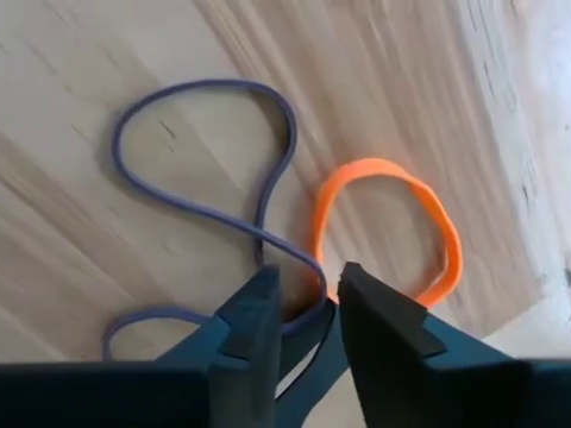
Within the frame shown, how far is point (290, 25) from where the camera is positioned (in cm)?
9.4

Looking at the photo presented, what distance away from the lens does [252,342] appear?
2.42 inches

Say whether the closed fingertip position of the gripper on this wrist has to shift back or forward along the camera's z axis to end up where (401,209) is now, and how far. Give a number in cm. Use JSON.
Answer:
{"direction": "forward", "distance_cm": 1.8}

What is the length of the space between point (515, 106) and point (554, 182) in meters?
0.039

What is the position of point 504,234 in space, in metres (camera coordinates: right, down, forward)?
(0.083, 0.008, 0.146)

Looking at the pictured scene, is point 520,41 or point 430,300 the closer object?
point 520,41

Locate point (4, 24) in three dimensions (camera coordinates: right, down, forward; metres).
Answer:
(-0.058, -0.039, 0.078)

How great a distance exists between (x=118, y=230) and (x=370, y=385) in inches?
2.88

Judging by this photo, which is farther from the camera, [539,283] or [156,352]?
[539,283]

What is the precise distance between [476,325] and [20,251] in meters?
0.167

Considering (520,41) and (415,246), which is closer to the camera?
(520,41)

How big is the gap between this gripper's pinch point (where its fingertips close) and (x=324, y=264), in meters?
0.018

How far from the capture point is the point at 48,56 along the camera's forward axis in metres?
0.082

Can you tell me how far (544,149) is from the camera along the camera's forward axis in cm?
13.4

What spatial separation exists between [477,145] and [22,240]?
135 millimetres

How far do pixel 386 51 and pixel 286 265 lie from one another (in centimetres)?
6.8

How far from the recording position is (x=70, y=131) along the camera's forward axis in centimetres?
8.9

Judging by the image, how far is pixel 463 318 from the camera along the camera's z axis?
15.9 cm

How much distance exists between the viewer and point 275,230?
117 mm

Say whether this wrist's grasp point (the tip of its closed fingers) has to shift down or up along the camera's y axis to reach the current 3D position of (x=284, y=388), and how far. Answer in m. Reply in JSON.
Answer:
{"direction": "down", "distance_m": 0.036}

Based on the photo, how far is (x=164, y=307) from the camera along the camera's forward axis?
0.382 feet

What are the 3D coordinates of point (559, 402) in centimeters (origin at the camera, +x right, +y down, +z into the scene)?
(2.5, 1.7, 3.6)

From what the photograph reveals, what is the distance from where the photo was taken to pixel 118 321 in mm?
113

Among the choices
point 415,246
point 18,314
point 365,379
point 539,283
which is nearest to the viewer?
point 365,379

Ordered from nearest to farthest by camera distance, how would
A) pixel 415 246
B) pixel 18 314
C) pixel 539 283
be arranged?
pixel 18 314 < pixel 415 246 < pixel 539 283

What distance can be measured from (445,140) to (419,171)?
0.012 meters

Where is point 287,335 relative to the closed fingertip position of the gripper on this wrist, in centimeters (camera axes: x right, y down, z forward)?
(-0.8, 2.0, 1.4)
